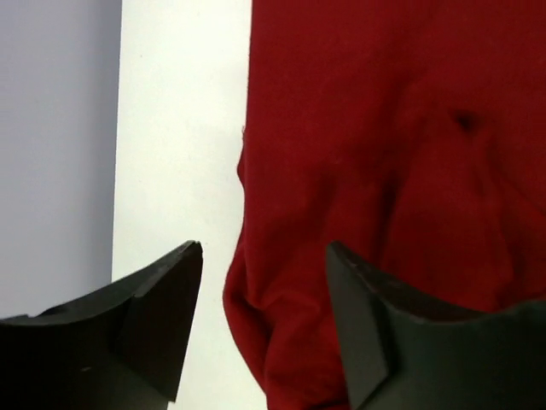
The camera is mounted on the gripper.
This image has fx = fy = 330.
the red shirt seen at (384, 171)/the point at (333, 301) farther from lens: red shirt seen at (384, 171)
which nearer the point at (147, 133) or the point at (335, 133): point at (335, 133)
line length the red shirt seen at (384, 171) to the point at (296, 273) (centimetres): 8.2
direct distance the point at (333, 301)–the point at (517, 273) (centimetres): 8.9
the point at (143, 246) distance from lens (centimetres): 35.1
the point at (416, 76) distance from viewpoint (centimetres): 15.5
